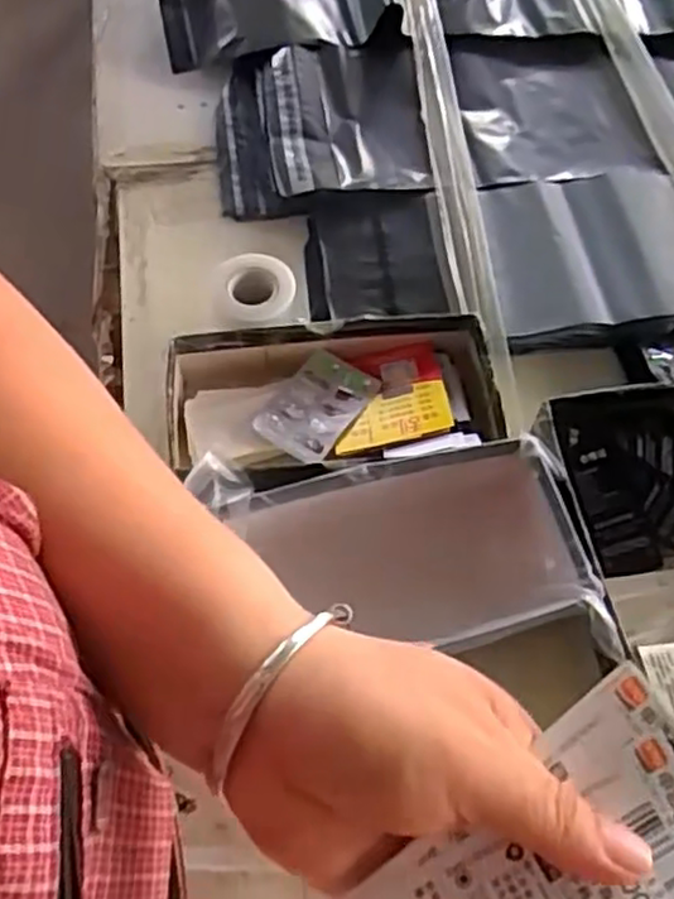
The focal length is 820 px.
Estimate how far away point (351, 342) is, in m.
0.529
